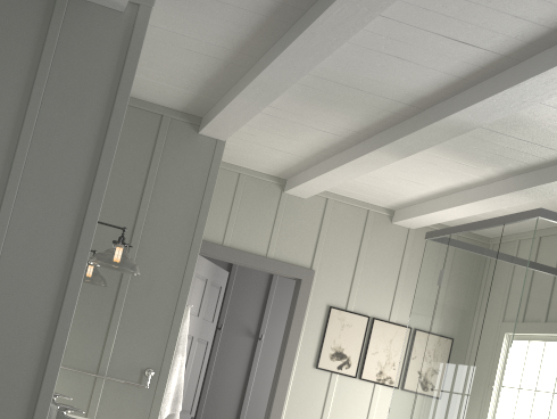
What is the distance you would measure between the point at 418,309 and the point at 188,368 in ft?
7.81

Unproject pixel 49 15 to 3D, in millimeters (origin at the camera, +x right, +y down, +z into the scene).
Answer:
(-950, -803, 4166)

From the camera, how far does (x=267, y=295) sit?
852 cm

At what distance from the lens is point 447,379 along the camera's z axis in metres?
4.97

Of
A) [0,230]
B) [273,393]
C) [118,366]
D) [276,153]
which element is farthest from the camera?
[273,393]

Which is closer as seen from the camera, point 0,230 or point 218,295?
point 0,230

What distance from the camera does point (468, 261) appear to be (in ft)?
16.8

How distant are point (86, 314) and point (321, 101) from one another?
6.12 ft

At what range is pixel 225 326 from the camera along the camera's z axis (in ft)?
27.5

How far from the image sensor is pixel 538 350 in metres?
4.50

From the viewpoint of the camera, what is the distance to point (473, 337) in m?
4.83

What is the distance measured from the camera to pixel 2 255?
13.1 feet

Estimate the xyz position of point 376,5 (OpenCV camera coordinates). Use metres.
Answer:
(0.34, -0.71, 3.60)

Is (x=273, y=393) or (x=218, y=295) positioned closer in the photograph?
(x=273, y=393)

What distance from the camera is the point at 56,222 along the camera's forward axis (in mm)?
4079

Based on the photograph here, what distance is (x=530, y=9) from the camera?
141 inches

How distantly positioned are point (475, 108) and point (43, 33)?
1.88 metres

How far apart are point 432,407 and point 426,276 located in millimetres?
817

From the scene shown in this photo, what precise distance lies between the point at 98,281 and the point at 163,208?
71 cm

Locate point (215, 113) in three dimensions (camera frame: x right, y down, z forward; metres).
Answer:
(-0.35, -0.54, 5.64)

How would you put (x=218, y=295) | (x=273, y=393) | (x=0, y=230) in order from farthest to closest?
(x=218, y=295), (x=273, y=393), (x=0, y=230)

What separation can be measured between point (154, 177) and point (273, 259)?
59.4 inches

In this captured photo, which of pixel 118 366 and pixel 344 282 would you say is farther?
pixel 344 282
